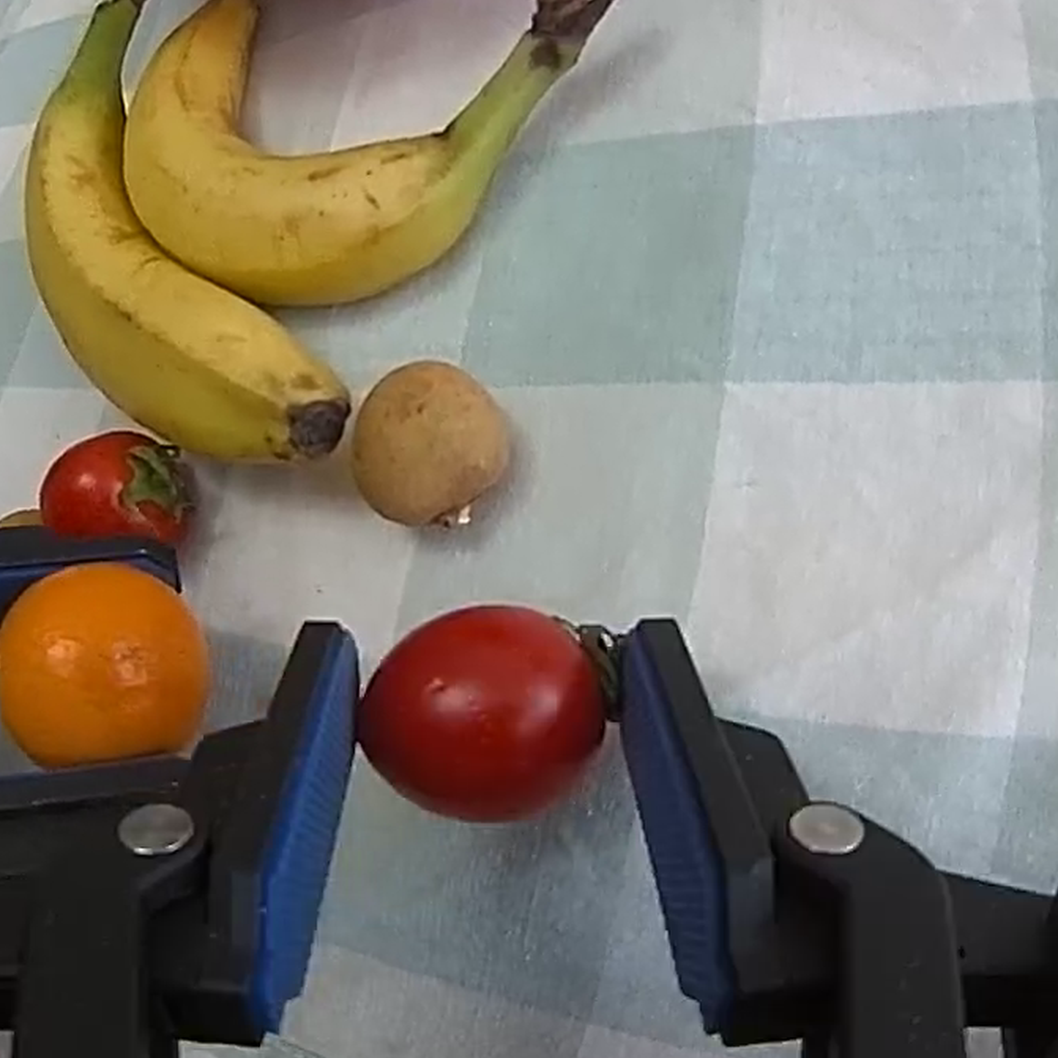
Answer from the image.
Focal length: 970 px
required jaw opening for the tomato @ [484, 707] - 1.1 in
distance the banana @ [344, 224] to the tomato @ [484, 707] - 4.3 in
